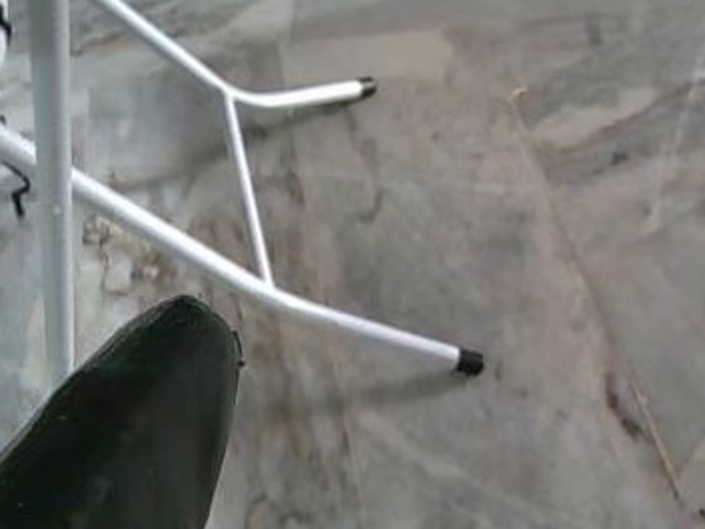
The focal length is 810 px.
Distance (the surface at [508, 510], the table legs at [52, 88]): 54.4 centimetres
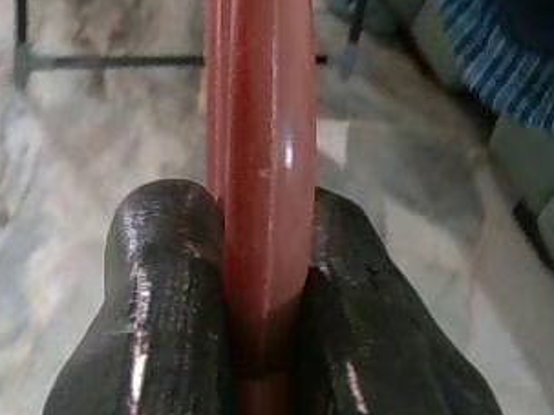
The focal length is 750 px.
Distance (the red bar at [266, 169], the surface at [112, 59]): 107.3 centimetres
